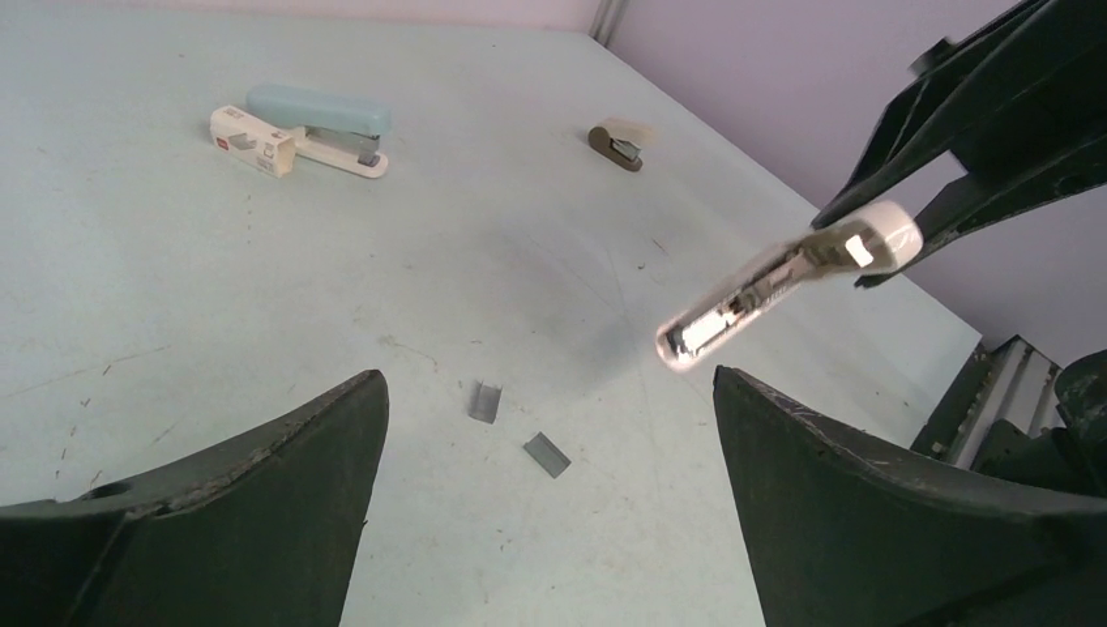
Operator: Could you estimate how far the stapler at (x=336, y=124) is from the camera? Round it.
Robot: I'd estimate 0.41 m.
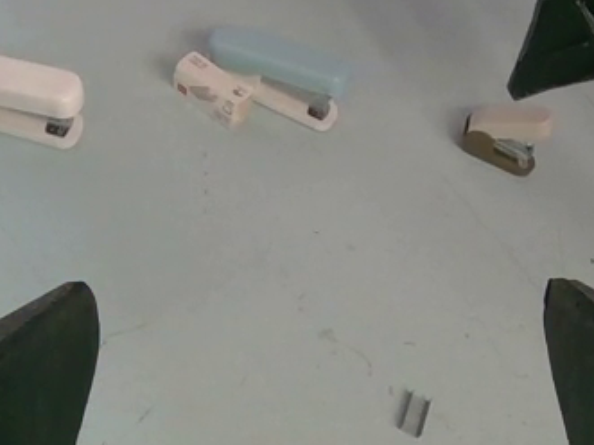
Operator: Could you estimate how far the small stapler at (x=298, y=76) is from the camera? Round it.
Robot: I'd estimate 0.55 m.
